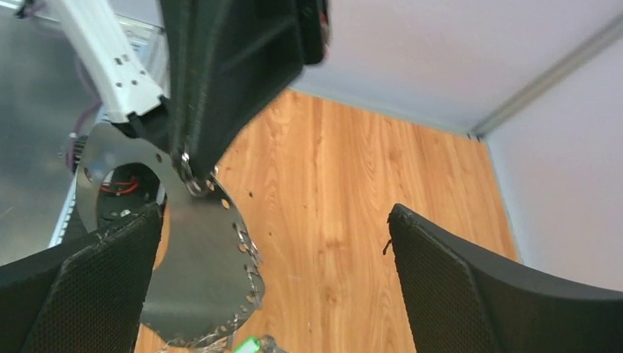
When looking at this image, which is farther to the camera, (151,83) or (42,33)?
(42,33)

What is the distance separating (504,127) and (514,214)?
0.217 meters

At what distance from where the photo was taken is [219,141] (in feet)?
0.426

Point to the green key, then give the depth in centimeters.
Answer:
(243, 350), 51.8 centimeters

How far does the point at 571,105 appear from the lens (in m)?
0.791

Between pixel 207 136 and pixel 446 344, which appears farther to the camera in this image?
pixel 207 136

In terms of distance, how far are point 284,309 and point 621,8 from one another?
0.797 m

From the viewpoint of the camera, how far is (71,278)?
0.278 feet

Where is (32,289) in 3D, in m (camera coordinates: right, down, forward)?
(-0.055, 0.022, 0.072)

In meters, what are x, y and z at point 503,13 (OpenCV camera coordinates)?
(0.356, -0.303, 0.711)

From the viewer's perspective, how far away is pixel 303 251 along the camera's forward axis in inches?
24.67

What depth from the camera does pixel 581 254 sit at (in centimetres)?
72.5

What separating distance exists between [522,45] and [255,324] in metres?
0.729

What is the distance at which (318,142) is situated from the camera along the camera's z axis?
2.459 ft

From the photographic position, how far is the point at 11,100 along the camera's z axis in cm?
54.5

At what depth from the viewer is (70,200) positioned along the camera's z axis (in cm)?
51.4

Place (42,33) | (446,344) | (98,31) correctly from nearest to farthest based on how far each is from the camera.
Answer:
(446,344) < (98,31) < (42,33)

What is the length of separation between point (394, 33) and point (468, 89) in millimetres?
250
